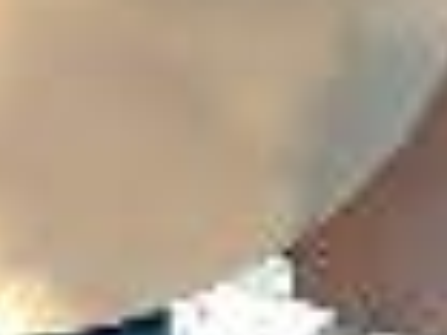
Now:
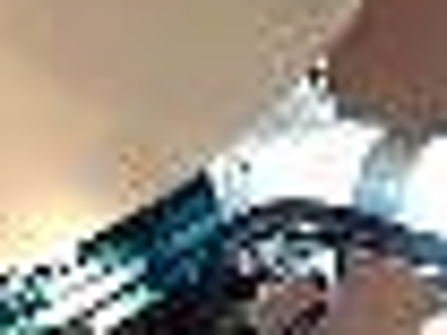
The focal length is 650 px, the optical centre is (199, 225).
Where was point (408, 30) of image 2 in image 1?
[381, 231]
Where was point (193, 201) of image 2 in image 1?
[148, 333]
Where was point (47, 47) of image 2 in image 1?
[75, 160]
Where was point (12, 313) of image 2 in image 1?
out of view
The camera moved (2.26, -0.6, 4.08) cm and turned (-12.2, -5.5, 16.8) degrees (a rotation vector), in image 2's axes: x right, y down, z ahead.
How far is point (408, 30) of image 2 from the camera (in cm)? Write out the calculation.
Same point in image 1: (381, 231)
Lens distortion: too large to triangulate
Depth by eye ≈ 163.9 cm
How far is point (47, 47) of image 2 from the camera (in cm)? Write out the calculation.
Same point in image 1: (75, 160)
Lens distortion: too large to triangulate
Depth by eye ≈ 33.5 cm
